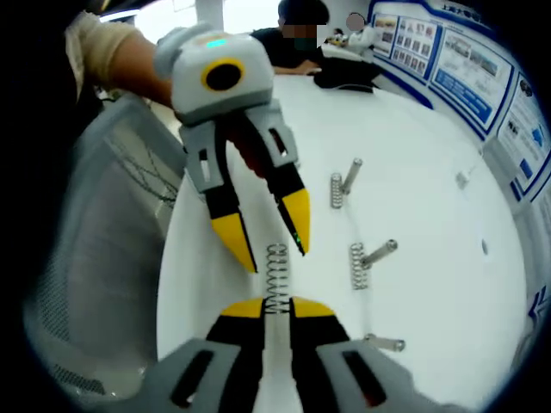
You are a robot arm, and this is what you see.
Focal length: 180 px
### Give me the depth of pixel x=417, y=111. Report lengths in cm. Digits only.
47.9

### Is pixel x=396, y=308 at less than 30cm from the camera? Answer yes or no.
yes

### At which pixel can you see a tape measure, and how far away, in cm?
can't see any tape measure

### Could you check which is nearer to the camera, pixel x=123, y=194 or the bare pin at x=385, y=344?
bare pin at x=385, y=344

